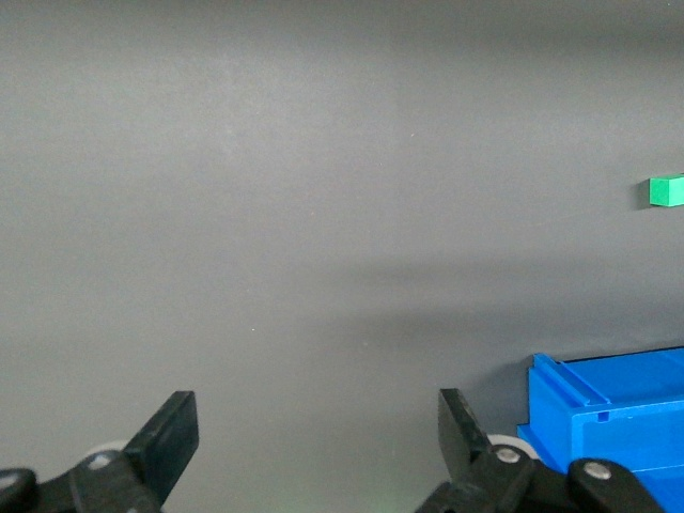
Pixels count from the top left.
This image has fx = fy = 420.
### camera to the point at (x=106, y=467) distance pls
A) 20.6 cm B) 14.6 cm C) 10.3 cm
C) 10.3 cm

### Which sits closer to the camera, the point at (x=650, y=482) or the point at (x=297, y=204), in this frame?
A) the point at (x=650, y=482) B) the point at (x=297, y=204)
B) the point at (x=297, y=204)

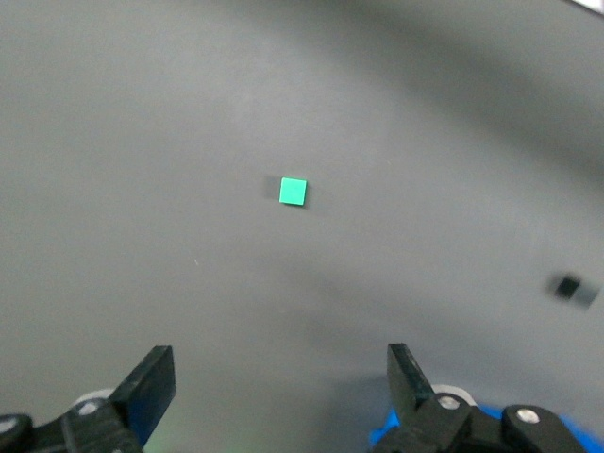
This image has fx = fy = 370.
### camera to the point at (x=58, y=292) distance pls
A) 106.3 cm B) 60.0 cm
B) 60.0 cm

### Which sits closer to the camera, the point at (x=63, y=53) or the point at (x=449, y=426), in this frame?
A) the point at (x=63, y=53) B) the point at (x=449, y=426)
B) the point at (x=449, y=426)

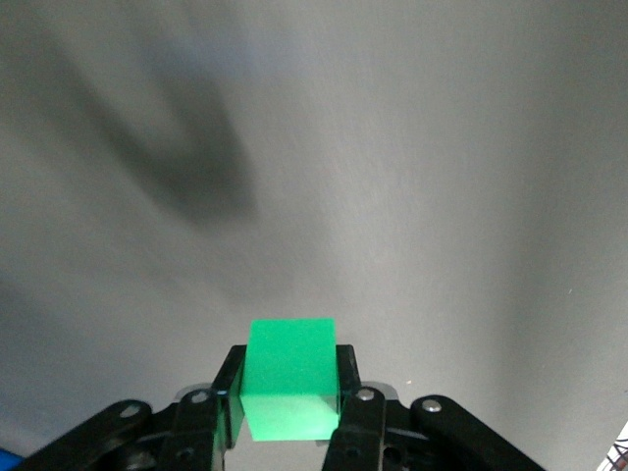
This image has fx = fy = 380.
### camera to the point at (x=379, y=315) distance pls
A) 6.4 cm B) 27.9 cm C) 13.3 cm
B) 27.9 cm

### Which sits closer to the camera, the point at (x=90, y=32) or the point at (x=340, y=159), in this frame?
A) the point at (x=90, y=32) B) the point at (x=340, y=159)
A) the point at (x=90, y=32)

